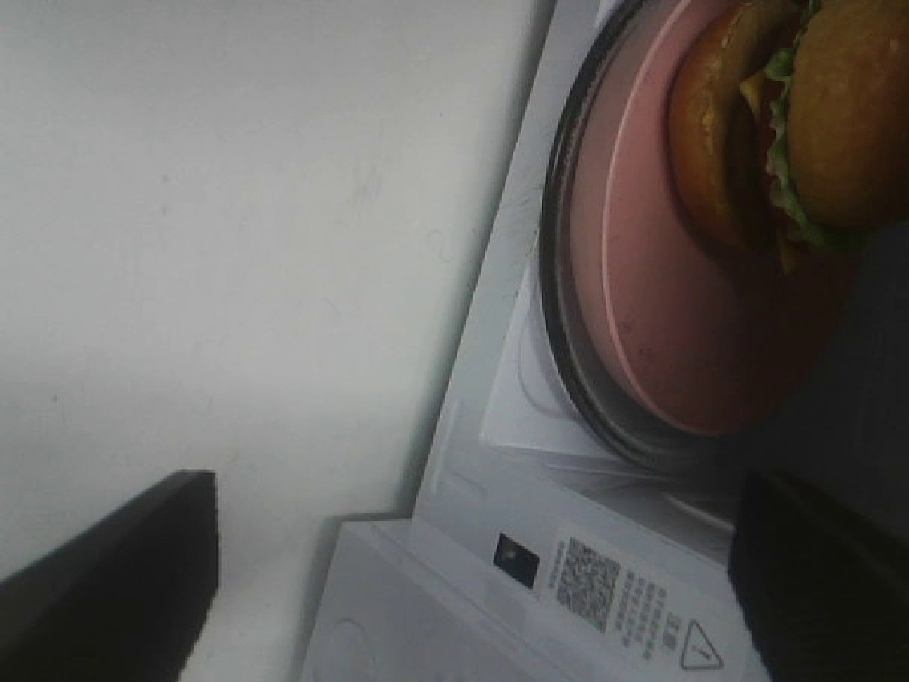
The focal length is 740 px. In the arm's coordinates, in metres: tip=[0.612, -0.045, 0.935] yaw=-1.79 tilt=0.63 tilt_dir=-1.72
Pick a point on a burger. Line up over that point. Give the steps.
Burger: pixel (836, 121)
Spot straight below the gripper: (152, 279)
Offset right in the picture ~ 0.213 m
Offset up in the picture ~ 0.055 m
Picture right, in the arm's axes = (cos(yaw), sin(yaw)) = (cos(-1.79), sin(-1.79)) = (-0.217, -0.976)
Picture up, in the arm's axes = (-sin(yaw), cos(yaw)) = (0.976, -0.217)
Move = offset right * picture right + offset up * picture up = 0.213 * (-0.217, -0.976) + 0.055 * (0.976, -0.217) = (0.007, -0.220) m
New position = tip + move = (0.612, -0.045) + (0.007, -0.220) = (0.619, -0.265) m
Length of the move = sqrt(0.007**2 + (-0.220)**2) = 0.220 m
Already lined up (within 0.02 m)? 0.220 >= 0.02, so no
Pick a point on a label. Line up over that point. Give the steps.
Label: pixel (627, 590)
Spot straight below the gripper: (152, 279)
Offset right in the picture ~ 0.072 m
Offset up in the picture ~ -0.062 m
Picture right, in the arm's axes = (cos(yaw), sin(yaw)) = (cos(-1.79), sin(-1.79)) = (-0.217, -0.976)
Picture up, in the arm's axes = (-sin(yaw), cos(yaw)) = (0.976, -0.217)
Move = offset right * picture right + offset up * picture up = 0.072 * (-0.217, -0.976) + (-0.062) * (0.976, -0.217) = (-0.076, -0.057) m
New position = tip + move = (0.612, -0.045) + (-0.076, -0.057) = (0.536, -0.102) m
Length of the move = sqrt((-0.076)**2 + (-0.057)**2) = 0.095 m
Already lined up (within 0.02 m)? 0.095 >= 0.02, so no
